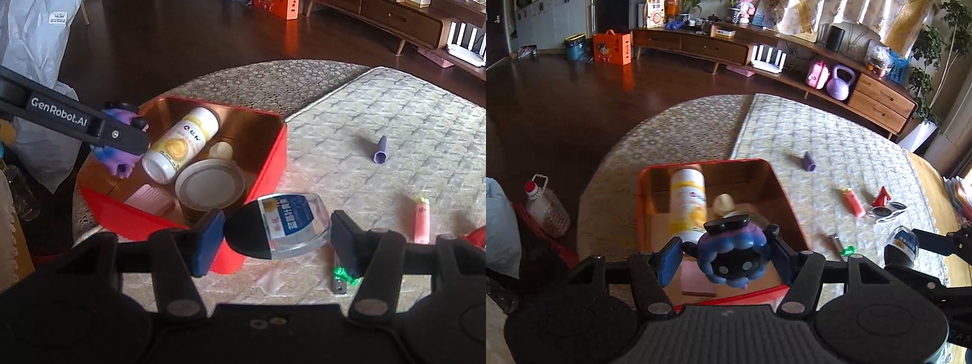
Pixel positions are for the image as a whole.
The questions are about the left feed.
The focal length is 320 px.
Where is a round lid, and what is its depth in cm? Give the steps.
Position in the image: (211, 184)
Edges: (179, 201), (241, 168)
Size in pixels = √((241 - 179)² + (201 - 168)²) = 70 px
Physical size ≈ 7.6 cm
Distance = focal length · physical size / size in pixels = 320 · 7.6 / 70 = 34.7 cm
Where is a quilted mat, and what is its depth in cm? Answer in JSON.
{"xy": [456, 141], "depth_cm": 44.5}
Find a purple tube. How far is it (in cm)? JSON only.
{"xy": [381, 152], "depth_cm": 39.3}
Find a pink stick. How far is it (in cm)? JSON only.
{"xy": [421, 220], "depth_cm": 31.6}
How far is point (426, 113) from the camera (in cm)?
49.4
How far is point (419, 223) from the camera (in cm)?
31.5
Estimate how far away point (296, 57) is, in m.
1.807
